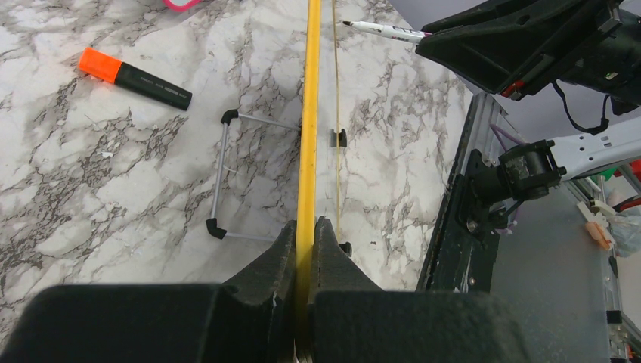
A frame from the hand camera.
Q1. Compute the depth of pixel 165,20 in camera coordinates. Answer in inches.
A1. 16 in.

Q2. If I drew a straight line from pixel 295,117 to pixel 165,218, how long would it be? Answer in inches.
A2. 9 in.

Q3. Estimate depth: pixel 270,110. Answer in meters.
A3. 0.44 m.

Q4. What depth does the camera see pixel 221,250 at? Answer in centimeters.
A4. 34 cm.

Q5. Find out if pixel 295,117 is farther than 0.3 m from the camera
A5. Yep.

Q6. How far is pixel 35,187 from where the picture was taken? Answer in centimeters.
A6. 27 cm.

